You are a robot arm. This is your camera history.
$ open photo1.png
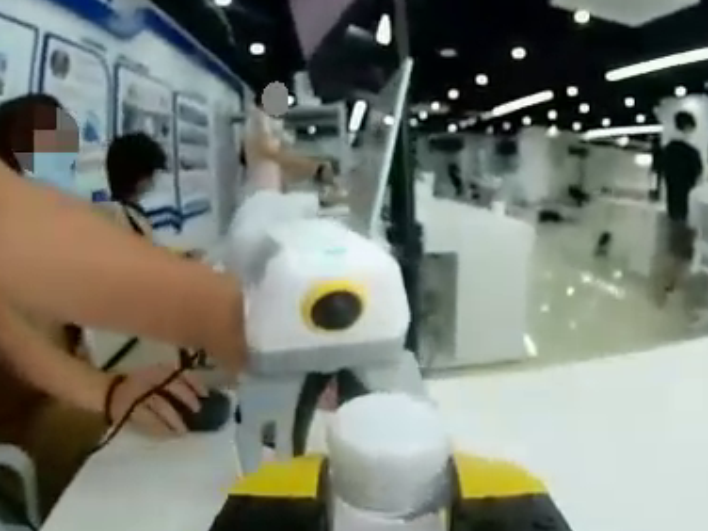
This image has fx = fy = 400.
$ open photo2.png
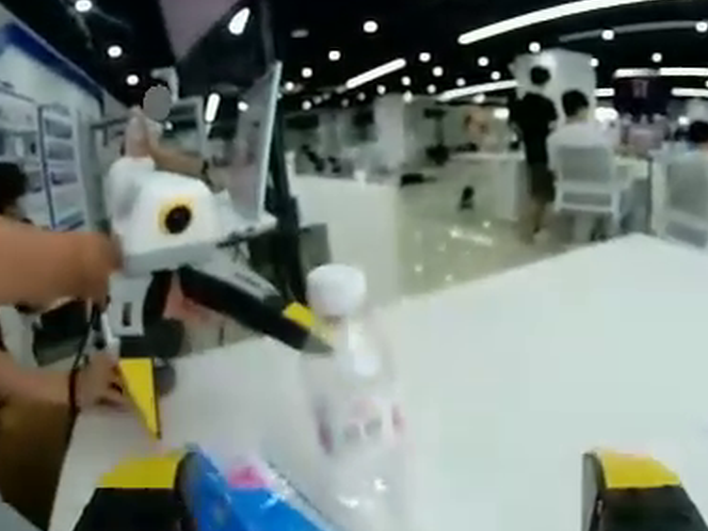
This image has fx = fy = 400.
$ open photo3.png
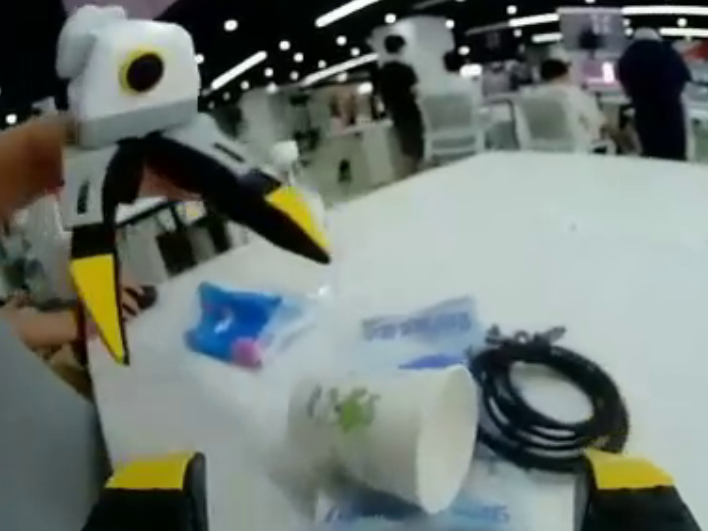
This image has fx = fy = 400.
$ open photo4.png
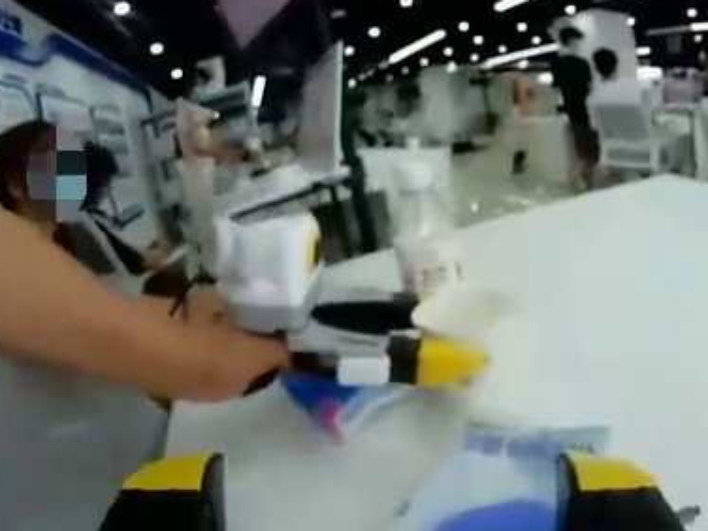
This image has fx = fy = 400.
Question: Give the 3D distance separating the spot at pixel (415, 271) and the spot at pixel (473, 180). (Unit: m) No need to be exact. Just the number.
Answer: 4.9

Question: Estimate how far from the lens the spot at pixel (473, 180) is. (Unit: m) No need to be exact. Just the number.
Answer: 4.8

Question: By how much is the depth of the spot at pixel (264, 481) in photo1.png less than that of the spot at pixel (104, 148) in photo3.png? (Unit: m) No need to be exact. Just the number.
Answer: 0.1

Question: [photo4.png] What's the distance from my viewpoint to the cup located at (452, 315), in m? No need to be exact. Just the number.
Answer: 0.3

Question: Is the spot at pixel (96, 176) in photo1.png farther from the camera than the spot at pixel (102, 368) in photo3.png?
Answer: Yes.

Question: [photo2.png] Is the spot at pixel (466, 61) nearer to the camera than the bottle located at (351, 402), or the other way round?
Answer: bottle located at (351, 402)

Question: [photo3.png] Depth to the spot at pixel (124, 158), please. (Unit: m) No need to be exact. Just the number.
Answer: 0.2

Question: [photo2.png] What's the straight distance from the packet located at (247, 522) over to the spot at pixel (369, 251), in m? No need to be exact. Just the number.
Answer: 1.9

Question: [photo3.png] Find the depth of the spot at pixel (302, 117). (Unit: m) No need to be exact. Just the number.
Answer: 5.1

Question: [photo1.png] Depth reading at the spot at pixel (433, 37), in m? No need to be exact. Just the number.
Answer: 3.9

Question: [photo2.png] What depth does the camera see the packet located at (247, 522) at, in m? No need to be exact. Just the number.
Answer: 0.2

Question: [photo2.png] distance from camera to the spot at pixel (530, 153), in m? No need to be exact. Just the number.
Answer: 3.0

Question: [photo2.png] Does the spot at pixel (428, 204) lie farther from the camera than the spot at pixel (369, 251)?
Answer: Yes.

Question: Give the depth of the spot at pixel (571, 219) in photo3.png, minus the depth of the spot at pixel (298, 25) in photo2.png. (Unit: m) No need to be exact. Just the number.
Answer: -3.6

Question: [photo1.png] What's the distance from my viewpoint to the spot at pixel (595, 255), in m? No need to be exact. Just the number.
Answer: 4.1

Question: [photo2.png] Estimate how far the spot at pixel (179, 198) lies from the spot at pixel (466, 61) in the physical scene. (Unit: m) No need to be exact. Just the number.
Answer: 5.4

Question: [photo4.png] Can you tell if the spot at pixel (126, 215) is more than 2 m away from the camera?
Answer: Yes.

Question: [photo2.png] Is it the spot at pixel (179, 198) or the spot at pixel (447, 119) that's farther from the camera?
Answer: spot at pixel (447, 119)

